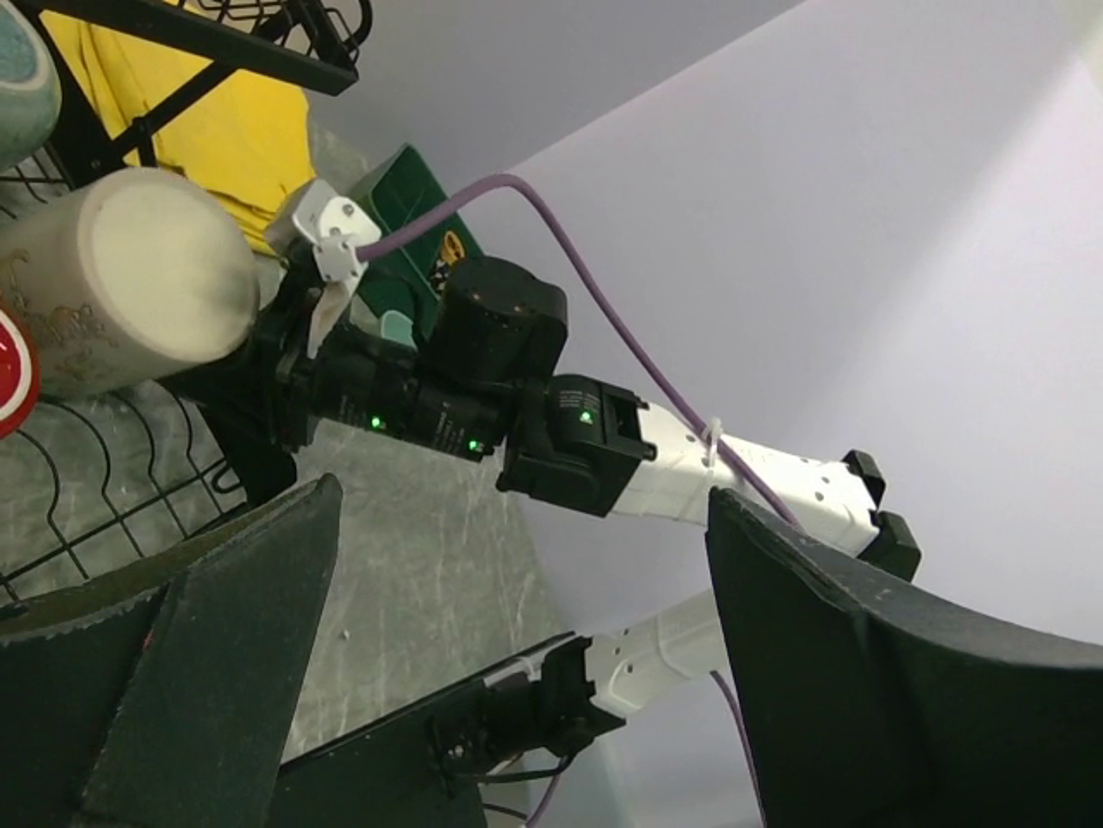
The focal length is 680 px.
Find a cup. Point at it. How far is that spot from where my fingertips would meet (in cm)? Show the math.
Where the fingertips would meet: pixel (522, 498), depth ~ 14.9 cm
Cup: pixel (128, 280), depth ~ 32.4 cm
Forward = object depth - fingertip depth = 32.4 - 14.9 = 17.5 cm
Right of the fingertips ~ -19.8 cm
Down from the fingertips ~ -8.5 cm
Total distance = sqrt(forward**2 + right**2 + down**2) = sqrt(17.5**2 + (-19.8)**2 + (-8.5)**2) = 27.8 cm
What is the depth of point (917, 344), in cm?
84.1
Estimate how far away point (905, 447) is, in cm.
83.5
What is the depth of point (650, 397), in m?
0.962
